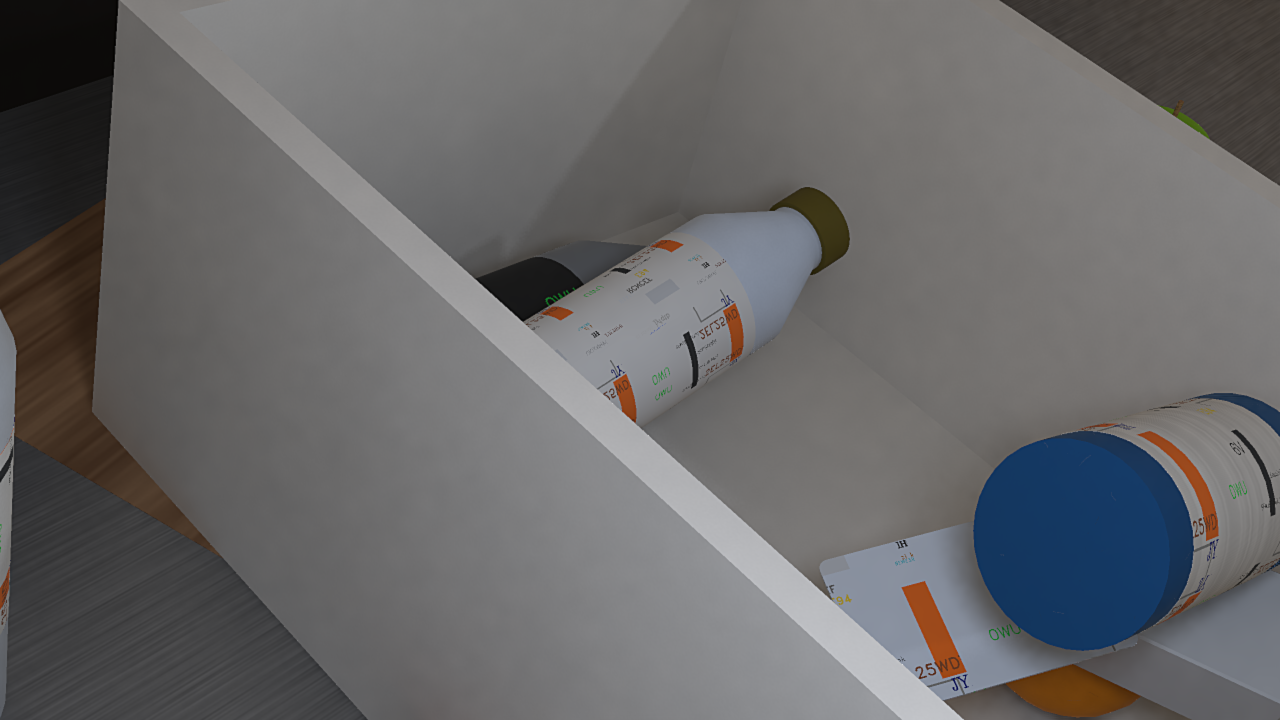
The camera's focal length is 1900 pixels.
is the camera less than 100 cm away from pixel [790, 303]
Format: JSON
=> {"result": true}
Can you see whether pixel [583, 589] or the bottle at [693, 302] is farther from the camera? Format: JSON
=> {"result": "bottle at [693, 302]"}
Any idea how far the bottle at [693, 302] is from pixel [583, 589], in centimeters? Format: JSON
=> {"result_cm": 17.3}
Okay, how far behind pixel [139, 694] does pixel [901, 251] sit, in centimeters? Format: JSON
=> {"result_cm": 17.4}
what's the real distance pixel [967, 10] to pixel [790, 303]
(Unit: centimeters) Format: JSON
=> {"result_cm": 13.2}
